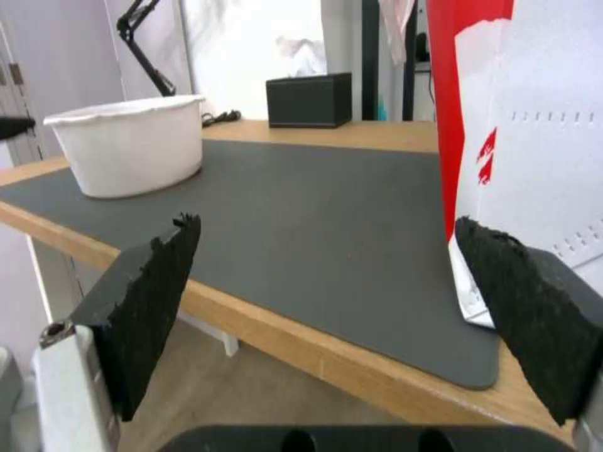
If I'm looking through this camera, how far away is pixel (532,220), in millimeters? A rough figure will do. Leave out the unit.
176
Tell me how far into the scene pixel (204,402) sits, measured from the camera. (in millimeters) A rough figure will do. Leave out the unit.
1185
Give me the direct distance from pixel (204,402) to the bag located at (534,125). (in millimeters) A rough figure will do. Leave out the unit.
1264
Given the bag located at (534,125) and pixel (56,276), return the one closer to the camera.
bag located at (534,125)
